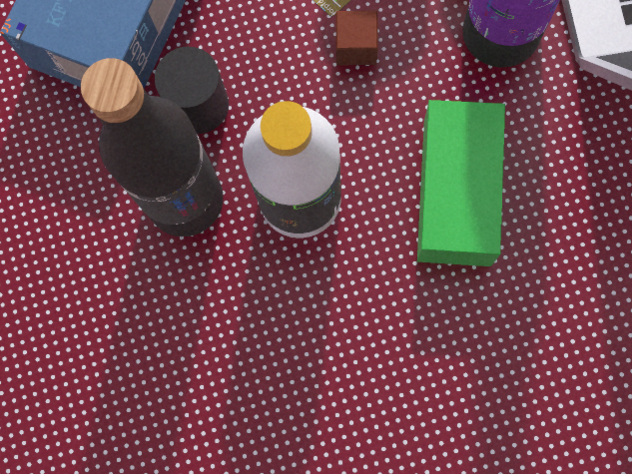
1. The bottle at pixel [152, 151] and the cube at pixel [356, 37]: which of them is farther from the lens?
the cube
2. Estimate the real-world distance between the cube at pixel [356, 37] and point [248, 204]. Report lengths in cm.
approximately 14.9cm
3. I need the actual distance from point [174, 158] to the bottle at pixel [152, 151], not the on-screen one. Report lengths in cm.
approximately 2.0cm
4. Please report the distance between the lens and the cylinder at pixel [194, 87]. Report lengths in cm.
approximately 66.8cm
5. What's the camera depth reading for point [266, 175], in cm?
approximately 58.0cm
